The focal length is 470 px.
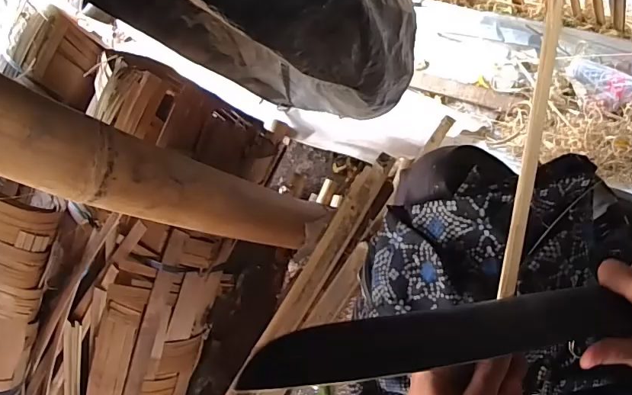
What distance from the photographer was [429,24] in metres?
1.427

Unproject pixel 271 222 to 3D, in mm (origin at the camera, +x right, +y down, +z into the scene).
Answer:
(-62, 35, 647)

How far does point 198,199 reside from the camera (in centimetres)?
54.1

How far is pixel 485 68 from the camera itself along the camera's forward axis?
4.196 feet

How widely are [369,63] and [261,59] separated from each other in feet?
1.481

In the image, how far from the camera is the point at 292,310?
757 mm

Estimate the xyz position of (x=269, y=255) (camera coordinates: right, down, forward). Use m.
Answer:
(-0.089, 0.108, 0.859)

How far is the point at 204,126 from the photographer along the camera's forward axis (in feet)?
2.106

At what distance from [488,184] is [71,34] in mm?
851

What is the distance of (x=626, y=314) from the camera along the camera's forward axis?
257 millimetres

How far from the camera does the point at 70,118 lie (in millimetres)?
391

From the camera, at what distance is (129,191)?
45.4 centimetres

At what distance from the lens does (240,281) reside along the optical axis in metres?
0.871

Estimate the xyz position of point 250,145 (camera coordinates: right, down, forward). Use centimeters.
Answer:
(-10.1, -7.5, 71.1)
